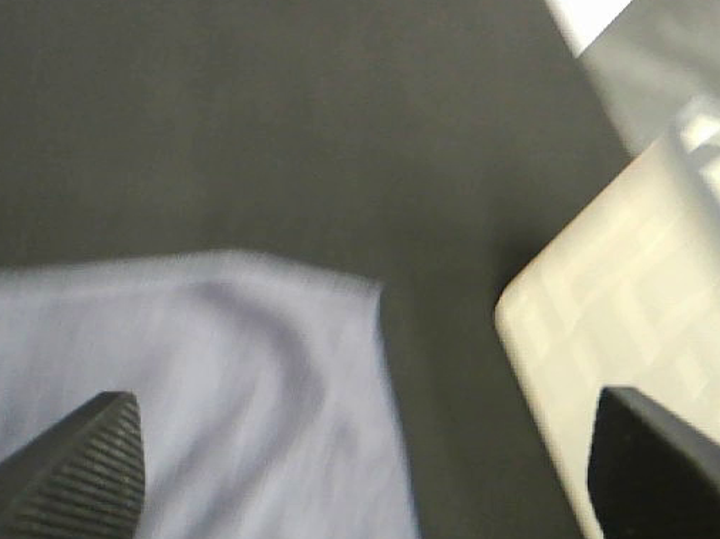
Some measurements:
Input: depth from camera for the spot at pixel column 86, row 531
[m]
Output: It's 0.099 m away.
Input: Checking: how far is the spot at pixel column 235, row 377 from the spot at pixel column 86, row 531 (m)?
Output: Just about 0.329 m.
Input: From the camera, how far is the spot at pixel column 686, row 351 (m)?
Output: About 0.443 m from the camera.
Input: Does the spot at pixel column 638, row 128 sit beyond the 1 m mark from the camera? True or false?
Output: True.
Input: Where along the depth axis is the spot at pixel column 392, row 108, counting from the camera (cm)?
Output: Somewhere near 67.7 cm.
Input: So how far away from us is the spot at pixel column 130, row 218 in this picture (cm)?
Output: The camera is 45.2 cm from the spot at pixel column 130, row 218.
